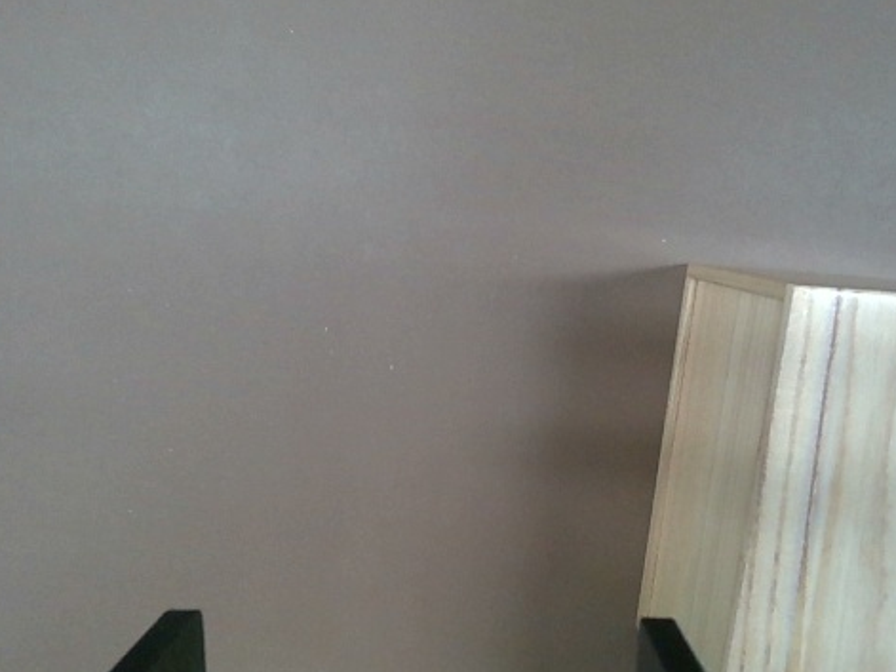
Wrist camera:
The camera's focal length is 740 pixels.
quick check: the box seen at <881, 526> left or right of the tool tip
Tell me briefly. Going by the photo, right.
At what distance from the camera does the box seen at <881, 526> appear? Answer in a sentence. I'd estimate 46.4 centimeters.
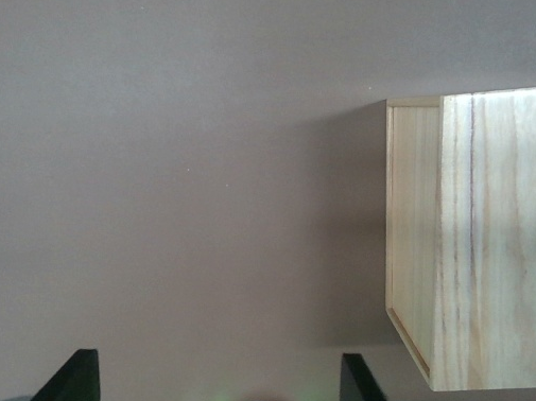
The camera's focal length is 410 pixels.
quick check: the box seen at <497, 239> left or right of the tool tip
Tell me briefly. Going by the photo, right.
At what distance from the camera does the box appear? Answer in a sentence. I'd estimate 43.9 centimeters.
